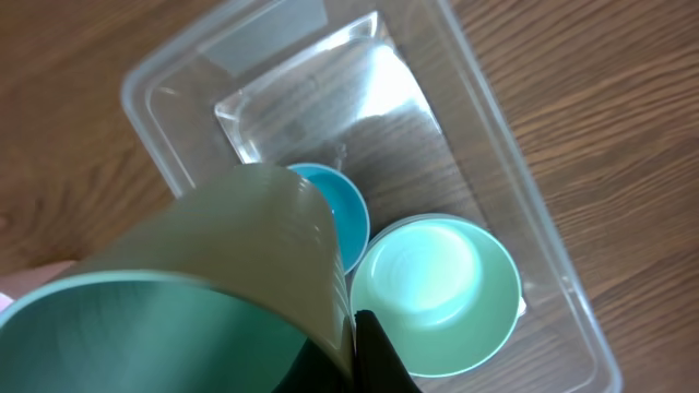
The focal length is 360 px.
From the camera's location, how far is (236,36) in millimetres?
210

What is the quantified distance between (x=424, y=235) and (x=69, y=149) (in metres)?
0.314

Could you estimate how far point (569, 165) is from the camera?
0.969ft

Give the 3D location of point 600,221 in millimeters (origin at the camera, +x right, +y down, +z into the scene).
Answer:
(214, 20, 302)

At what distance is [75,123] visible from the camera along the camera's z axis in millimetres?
302

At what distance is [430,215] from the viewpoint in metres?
0.250

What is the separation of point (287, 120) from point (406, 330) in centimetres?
20.2

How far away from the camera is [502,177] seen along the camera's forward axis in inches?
11.77

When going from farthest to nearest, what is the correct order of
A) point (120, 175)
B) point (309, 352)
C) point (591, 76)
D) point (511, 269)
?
point (120, 175), point (591, 76), point (511, 269), point (309, 352)

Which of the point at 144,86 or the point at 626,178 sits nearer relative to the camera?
the point at 144,86

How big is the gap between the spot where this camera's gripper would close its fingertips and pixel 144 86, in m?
0.184

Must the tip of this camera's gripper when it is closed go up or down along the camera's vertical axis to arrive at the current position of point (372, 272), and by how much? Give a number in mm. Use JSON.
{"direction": "down", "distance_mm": 26}

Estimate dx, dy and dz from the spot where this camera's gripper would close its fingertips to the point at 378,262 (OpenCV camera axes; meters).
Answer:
(0.023, 0.019, 0.191)

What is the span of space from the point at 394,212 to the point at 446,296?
0.272ft

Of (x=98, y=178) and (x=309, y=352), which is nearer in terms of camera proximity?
(x=309, y=352)

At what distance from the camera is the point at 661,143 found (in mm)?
290

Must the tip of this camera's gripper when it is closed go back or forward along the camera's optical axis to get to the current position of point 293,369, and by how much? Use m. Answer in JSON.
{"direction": "back", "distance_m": 0.032}

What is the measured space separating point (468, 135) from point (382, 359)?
259 millimetres

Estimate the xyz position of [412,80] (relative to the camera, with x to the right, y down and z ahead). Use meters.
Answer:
(0.050, -0.096, 0.288)

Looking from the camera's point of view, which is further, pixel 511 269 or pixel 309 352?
pixel 511 269

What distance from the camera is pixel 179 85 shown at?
0.749ft

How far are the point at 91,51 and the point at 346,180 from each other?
0.250m

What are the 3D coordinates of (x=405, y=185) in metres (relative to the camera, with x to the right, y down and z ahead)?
(0.047, -0.011, 0.302)

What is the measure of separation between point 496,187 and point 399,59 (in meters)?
0.134

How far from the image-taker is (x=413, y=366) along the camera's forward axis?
0.269 meters

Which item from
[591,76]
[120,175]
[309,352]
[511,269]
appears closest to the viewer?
[309,352]

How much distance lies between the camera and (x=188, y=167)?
224 millimetres
